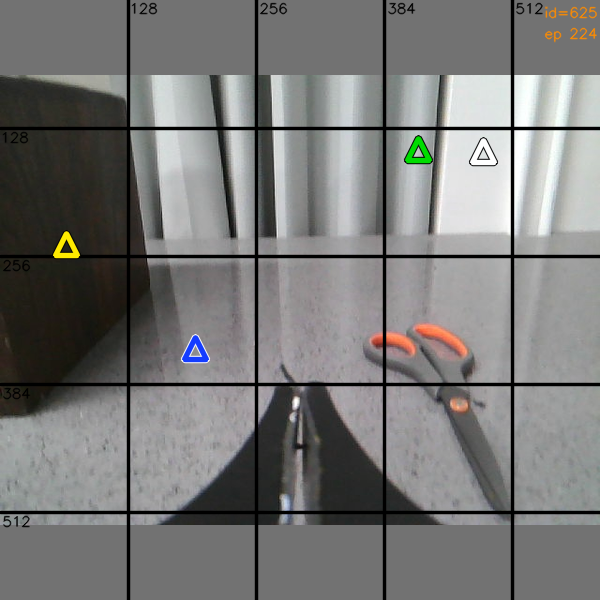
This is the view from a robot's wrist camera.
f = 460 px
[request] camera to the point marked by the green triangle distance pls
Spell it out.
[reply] twenty-eight inches
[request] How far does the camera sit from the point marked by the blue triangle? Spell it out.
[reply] fifteen inches
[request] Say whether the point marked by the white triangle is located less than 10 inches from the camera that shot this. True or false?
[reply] false
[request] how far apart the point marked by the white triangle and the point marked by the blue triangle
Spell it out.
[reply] twenty-two inches
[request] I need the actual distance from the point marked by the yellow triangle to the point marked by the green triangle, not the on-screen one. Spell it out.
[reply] twenty-one inches
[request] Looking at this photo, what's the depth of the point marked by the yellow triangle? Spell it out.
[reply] thirteen inches
